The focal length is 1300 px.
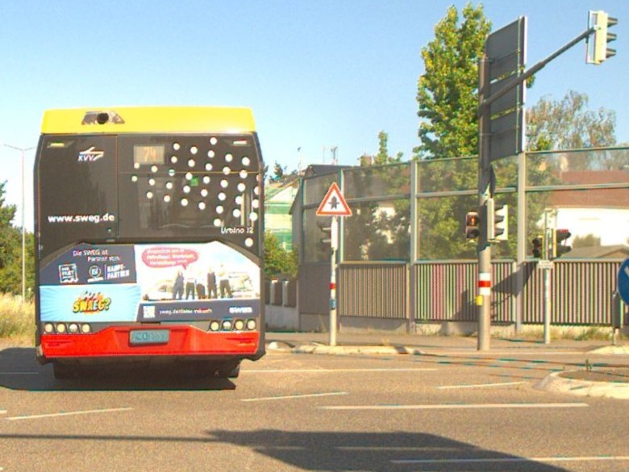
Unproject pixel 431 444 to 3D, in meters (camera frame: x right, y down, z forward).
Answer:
(0.96, 1.65, 10.90)

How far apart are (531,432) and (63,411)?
450cm

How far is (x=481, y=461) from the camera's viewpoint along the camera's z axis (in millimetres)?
10065

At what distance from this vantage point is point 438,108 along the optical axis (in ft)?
144

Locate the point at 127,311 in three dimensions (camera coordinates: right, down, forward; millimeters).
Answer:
(-1974, 754, 13580)

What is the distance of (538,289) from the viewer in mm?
39515

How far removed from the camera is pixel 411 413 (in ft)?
42.7

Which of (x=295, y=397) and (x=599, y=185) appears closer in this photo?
(x=295, y=397)

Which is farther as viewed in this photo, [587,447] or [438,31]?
[438,31]

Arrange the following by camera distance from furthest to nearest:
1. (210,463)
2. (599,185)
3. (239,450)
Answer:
(599,185) → (239,450) → (210,463)

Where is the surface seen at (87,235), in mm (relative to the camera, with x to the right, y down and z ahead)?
(-2407, -6, 13670)

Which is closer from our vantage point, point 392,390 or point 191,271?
point 191,271

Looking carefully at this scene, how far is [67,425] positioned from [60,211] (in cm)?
273

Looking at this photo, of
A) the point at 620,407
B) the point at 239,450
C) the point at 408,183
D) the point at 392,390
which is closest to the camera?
the point at 239,450

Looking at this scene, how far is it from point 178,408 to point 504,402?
134 inches

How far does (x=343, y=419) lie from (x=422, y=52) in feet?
109

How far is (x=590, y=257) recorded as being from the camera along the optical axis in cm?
3884

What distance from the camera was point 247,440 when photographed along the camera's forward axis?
11.0 meters

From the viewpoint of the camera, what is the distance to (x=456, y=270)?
41277mm

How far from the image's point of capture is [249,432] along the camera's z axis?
11.4 meters

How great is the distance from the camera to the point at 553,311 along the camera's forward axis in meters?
39.3

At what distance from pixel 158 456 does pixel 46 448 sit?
100 cm

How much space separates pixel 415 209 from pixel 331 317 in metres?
6.24
